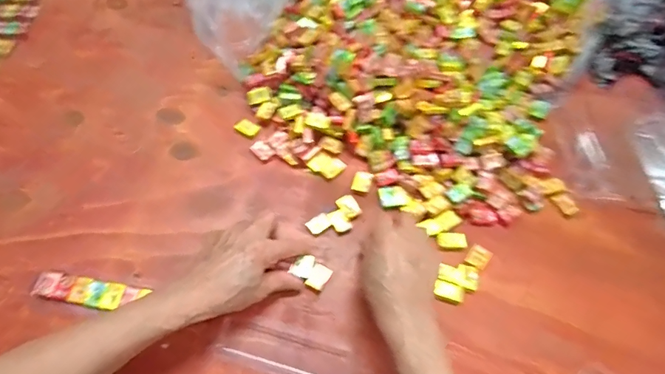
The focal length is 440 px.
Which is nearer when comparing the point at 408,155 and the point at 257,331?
the point at 257,331

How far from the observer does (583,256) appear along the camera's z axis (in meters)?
0.51

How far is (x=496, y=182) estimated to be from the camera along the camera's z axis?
53.6cm

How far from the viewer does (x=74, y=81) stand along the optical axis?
0.55 meters

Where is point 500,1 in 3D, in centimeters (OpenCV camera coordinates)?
(24.4, -27.5, 68.0)

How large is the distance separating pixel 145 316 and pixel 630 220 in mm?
525

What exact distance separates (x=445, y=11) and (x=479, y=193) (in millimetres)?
288

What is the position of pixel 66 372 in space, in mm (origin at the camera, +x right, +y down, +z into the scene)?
(-203, 141, 310)

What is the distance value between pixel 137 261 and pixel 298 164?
211 millimetres

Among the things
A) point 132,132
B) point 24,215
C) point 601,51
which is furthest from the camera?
point 601,51

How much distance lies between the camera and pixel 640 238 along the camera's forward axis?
0.52 metres

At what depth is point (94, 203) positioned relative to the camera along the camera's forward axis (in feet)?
1.56

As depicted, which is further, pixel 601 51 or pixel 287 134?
pixel 601 51

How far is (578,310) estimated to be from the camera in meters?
0.48

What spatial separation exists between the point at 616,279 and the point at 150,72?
0.61 meters

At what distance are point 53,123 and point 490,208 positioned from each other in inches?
21.06

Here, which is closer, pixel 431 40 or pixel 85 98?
pixel 85 98

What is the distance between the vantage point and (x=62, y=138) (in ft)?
1.64

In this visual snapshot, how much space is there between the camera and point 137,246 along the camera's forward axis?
17.78 inches

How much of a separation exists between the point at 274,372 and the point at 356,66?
0.36 m

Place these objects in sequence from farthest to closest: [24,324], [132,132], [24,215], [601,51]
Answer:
[601,51]
[132,132]
[24,215]
[24,324]

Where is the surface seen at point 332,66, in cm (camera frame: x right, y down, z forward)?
(-0.2, -14.8, 53.9)

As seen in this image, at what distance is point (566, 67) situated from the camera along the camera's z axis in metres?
0.62
